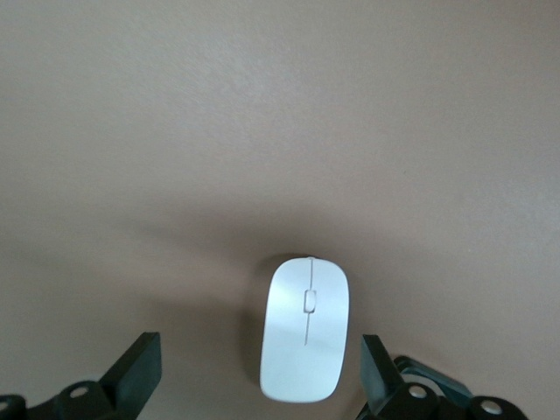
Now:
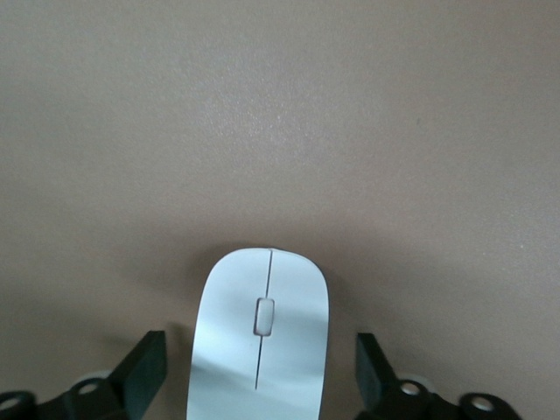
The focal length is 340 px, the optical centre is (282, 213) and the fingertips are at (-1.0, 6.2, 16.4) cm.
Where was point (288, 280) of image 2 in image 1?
[323, 279]
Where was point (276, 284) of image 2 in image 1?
[316, 281]
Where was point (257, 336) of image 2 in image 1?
[306, 313]
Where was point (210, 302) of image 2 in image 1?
[276, 291]
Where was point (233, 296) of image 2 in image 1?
[290, 288]
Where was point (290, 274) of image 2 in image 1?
[325, 275]
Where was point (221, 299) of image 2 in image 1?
[283, 290]
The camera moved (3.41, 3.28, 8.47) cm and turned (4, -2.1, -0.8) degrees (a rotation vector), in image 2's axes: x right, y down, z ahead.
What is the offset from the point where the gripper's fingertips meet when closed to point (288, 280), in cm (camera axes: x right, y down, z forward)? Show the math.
Match in image 1: (323, 279)
Lens distortion: small
Corrected for the turn = (323, 279) rotated by (-4, 2.1, 0.8) degrees = (335, 305)
Disparity in x = 335 − 288 = 47 px
Pixels from centre = 335 − 282 = 53 px
Depth = (focal length × move right − pixels from centre × move ahead) / disparity = (340 × 3.41 − 53 × 8.47) / 47 = (1159.4 − 448.91) / 47 = 710.49 / 47 = 15.1 cm
Right of the camera = (x − centre x) × depth / focal length = (288 − 282) × 15.1 / 340 = 0.3 cm
Down from the camera = (y − centre y) × depth / focal length = (280 − 213) × 15.1 / 340 = 3.0 cm
Offset = (right, down, depth) − fingertips = (0.3, 3.0, 15.1) − (-1.0, 6.2, 16.4) = (1.3, -3.2, -1.3) cm
If I closed now, would that point be between the fingertips? no
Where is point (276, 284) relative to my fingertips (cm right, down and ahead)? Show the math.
Match in image 1: (316, 281)
Lens distortion: small
Corrected for the turn = (316, 281) rotated by (-4, 2.1, 0.8) degrees = (328, 307)
Disparity in x = 328 − 276 = 52 px
Pixels from centre = 328 − 282 = 46 px
Depth = (focal length × move right − pixels from centre × move ahead) / disparity = (340 × 3.41 − 46 × 8.47) / 52 = (1159.4 − 389.62) / 52 = 769.78 / 52 = 14.8 cm
Right of the camera = (x − centre x) × depth / focal length = (276 − 282) × 14.8 / 340 = -0.3 cm
Down from the camera = (y − centre y) × depth / focal length = (284 − 213) × 14.8 / 340 = 3.1 cm
Offset = (right, down, depth) − fingertips = (-0.3, 3.1, 14.8) − (-1.0, 6.2, 16.4) = (0.7, -3.1, -1.6) cm
If I closed now, would that point be between the fingertips? no
